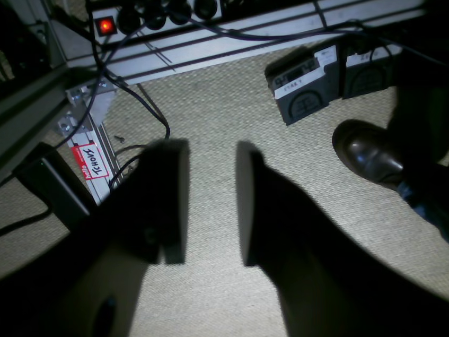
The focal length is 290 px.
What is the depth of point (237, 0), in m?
0.505
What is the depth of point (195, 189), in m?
0.722
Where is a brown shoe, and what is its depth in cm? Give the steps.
Location: (368, 152)
Edges: (332, 135), (404, 166)
Apparent size = sqrt((404 - 332)^2 + (166 - 135)^2) = 78 px
Physical size: about 16.6 cm
Distance from the camera = focal length * physical size / apparent size = 290 * 16.6 / 78 = 61.7 cm
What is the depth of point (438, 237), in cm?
89.2
